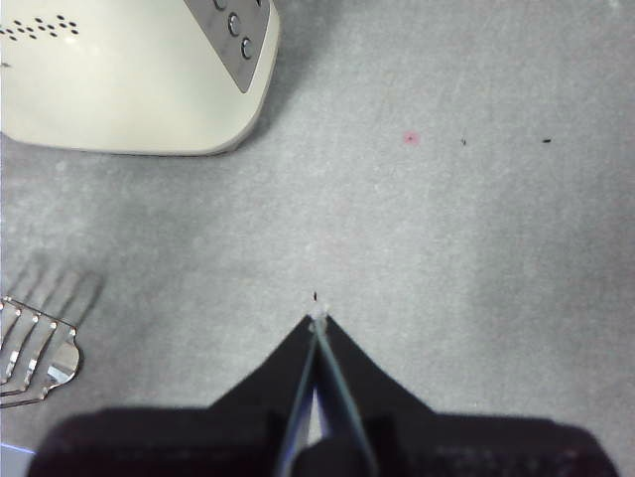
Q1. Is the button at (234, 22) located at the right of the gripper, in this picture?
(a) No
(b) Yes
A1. (a)

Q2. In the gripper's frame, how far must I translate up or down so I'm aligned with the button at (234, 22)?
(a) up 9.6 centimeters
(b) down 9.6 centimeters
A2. (a)

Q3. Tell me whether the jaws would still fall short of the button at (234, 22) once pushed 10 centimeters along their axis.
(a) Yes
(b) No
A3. (a)

